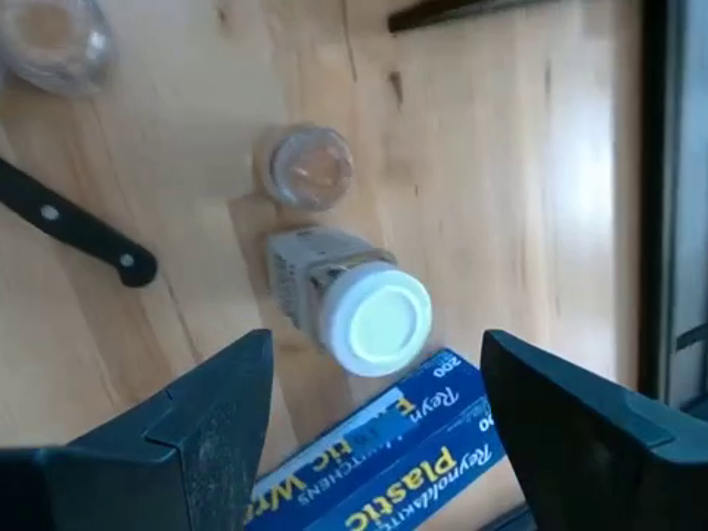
The depth of pixel (167, 71) is 22.8 cm.
From the camera's viewpoint, the farther of pixel (568, 49) and pixel (337, 171) is pixel (568, 49).
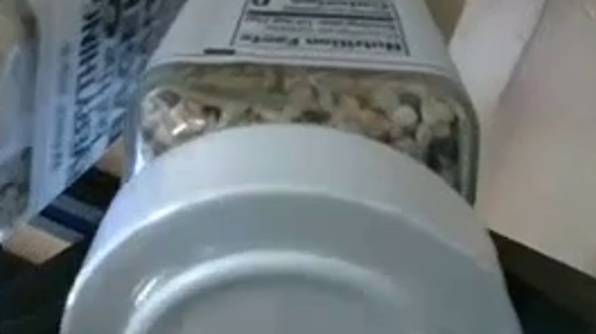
The depth of pixel (253, 204) is 6.5 cm.
From the camera's viewpoint, the farther of pixel (195, 89) and pixel (215, 269) is pixel (195, 89).
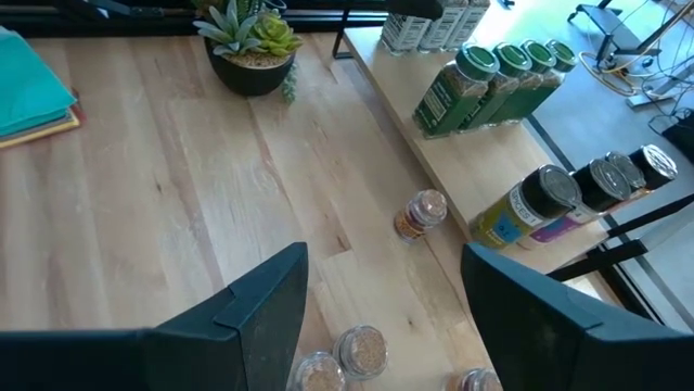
The depth of pixel (387, 129) is 47.6 cm.
From the camera's viewpoint, the farther of pixel (393, 287) and pixel (606, 118) is pixel (606, 118).
